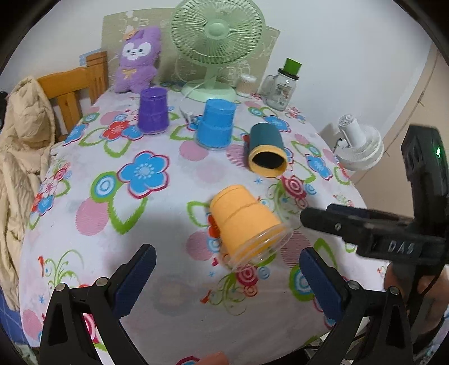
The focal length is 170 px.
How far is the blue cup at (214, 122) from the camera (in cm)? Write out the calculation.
Actual size ≈ 6.0 cm
Edge pixels: (198, 120), (233, 126)
Apparent size = √((233 − 198)² + (126 − 120)²) = 36 px
Distance = focal length × actual size / apparent size = 170 × 6.0 / 36 = 28.3 cm
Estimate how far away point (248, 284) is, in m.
0.185
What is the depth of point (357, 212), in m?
0.163
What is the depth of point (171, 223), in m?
0.208
